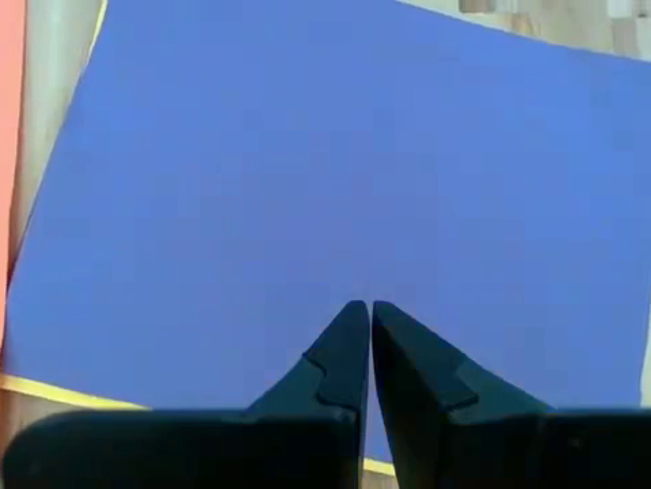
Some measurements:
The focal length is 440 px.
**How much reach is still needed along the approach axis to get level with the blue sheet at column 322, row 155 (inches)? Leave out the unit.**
5.2

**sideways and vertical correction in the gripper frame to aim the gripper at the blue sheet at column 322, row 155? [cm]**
left 1.6, then up 2.3

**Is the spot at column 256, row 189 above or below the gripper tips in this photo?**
above

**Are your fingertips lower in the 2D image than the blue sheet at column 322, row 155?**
yes

